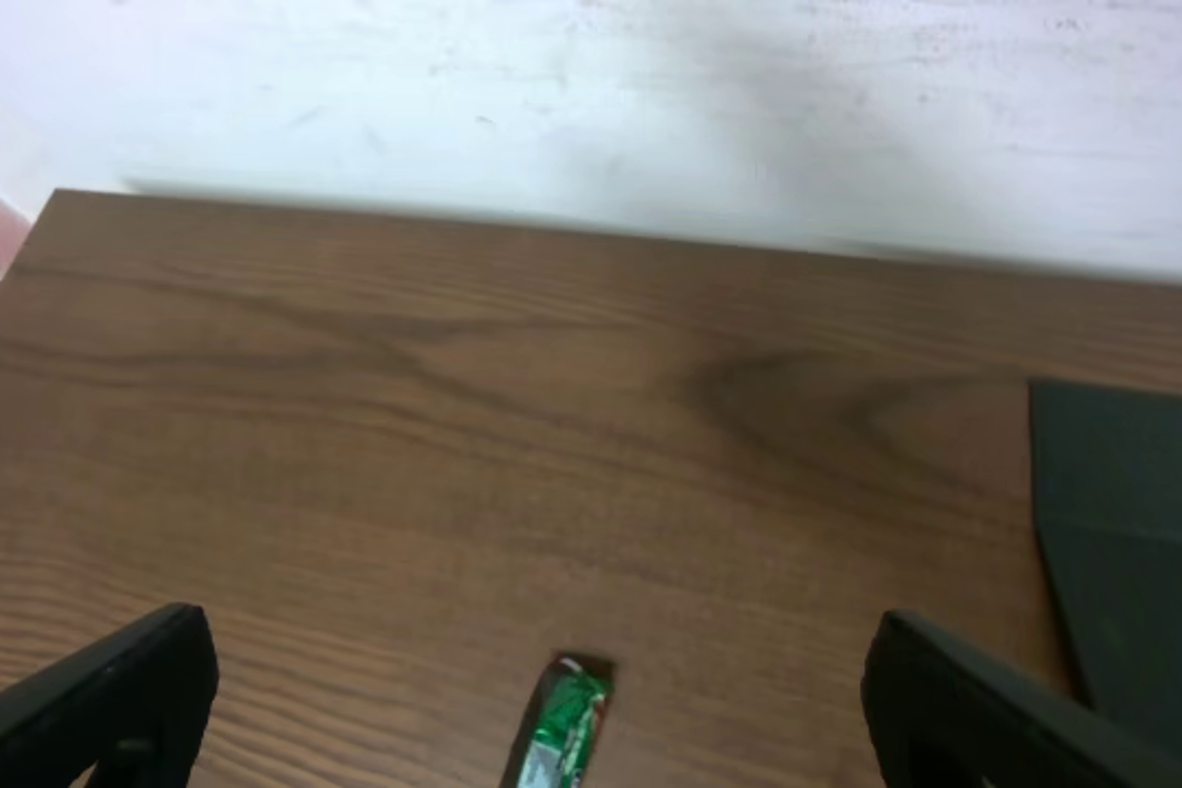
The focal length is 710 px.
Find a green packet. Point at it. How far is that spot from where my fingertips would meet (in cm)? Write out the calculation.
Where the fingertips would meet: at (525, 646), depth ≈ 9.5 cm
Green packet: at (559, 732), depth ≈ 32.2 cm
Forward = object depth − fingertip depth = 32.2 − 9.5 = 22.7 cm
Right of the fingertips ≈ 1.3 cm
Down from the fingertips ≈ 12.0 cm
Distance = √(forward² + right² + down²) = √(22.7² + 1.3² + 12.0²) = 25.7 cm
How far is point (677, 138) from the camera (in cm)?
40.7
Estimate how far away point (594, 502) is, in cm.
38.9
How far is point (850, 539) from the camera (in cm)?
35.9
